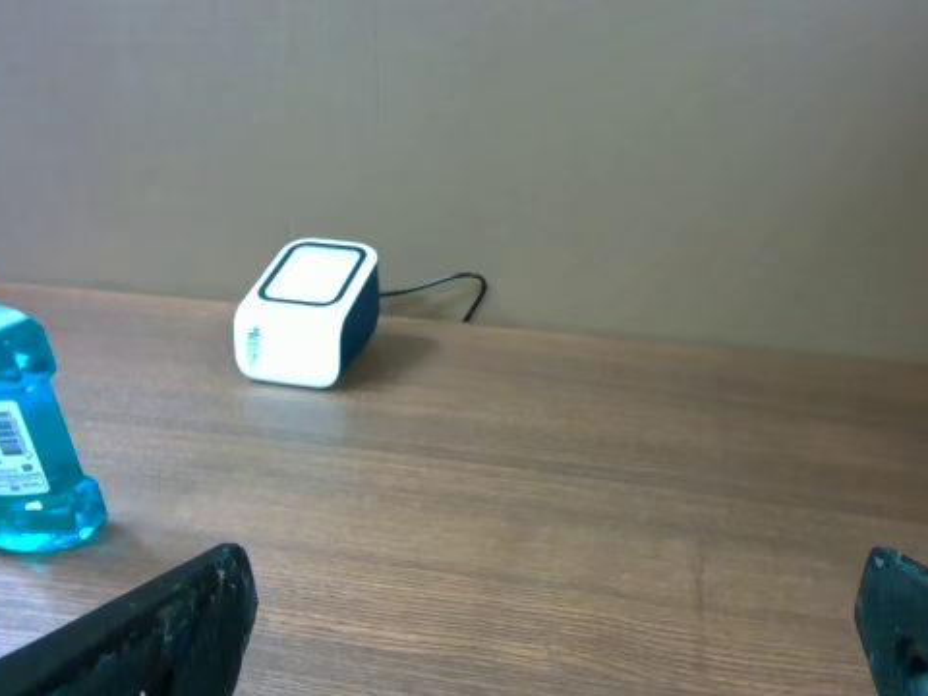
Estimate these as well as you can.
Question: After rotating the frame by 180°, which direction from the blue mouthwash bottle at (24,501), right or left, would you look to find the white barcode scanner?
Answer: left

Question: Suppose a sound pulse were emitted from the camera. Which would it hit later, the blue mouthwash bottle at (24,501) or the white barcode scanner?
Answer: the white barcode scanner

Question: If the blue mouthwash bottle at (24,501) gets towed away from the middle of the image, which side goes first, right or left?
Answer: left

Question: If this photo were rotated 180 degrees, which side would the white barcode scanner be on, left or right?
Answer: right

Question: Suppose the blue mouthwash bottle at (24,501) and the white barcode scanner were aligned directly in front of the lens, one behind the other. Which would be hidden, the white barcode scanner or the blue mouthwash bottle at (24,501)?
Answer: the white barcode scanner

